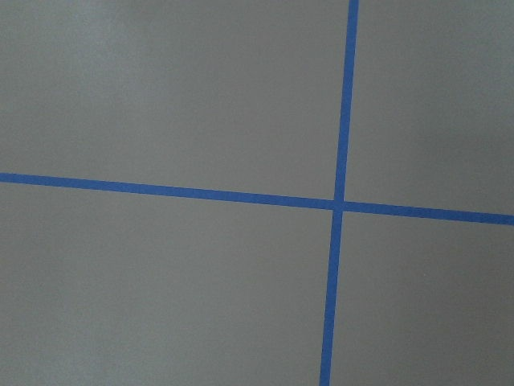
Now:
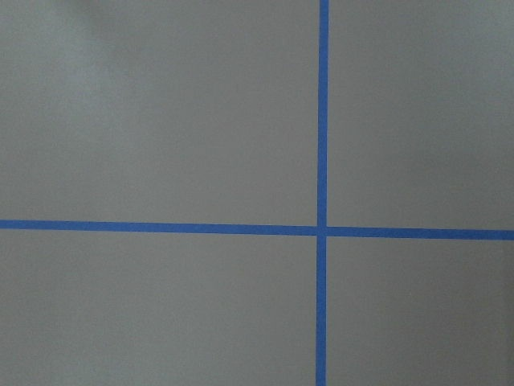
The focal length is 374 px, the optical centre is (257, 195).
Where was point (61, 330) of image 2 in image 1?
[68, 289]
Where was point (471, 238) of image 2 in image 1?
[490, 222]
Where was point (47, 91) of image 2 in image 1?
[60, 43]
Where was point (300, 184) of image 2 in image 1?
[319, 156]
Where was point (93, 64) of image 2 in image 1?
[109, 17]
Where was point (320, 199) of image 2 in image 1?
[338, 172]
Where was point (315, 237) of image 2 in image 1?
[331, 211]
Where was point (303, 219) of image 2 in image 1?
[319, 193]
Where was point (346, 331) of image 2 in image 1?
[356, 308]
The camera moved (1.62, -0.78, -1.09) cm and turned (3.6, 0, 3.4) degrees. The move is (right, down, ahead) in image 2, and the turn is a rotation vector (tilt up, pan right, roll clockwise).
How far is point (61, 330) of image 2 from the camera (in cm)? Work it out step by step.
In image 1: (68, 289)
Lens distortion: small
Corrected for the turn = (68, 289) rotated by (-3.6, 0, -3.4) degrees = (71, 326)
Shift in x = 71 − 61 = 10 px
Pixels from centre = 71 − 257 = -186 px
Depth = (focal length × move right − pixels from centre × move ahead) ÷ shift = (374 × 1.62 − (-186) × (-1.09)) ÷ 10 = (605.88 − 202.74) ÷ 10 = 403.14 ÷ 10 = 40.3 cm
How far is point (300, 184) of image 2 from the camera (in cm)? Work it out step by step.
In image 1: (319, 156)
Lens distortion: small
Corrected for the turn = (319, 156) rotated by (-3.6, 0, -3.4) degrees = (317, 176)
Shift in x = 317 − 300 = 17 px
Pixels from centre = 317 − 257 = 60 px
Depth = (focal length × move right − pixels from centre × move ahead) ÷ shift = (374 × 1.62 − 60 × (-1.09)) ÷ 17 = (605.88 − (-65.4)) ÷ 17 = 671.28 ÷ 17 = 39.5 cm
